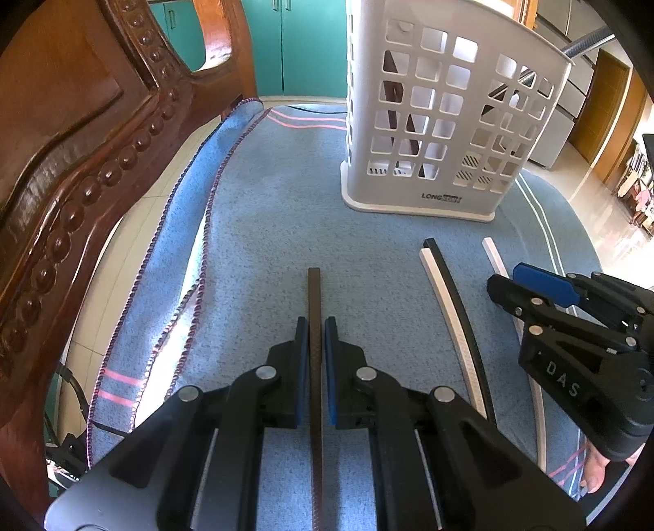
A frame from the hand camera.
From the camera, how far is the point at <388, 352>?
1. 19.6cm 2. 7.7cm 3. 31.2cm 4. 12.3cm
4
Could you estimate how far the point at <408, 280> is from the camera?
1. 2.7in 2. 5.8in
2
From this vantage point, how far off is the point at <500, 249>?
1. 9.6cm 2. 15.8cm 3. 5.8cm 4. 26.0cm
2
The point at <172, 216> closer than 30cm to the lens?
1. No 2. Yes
2
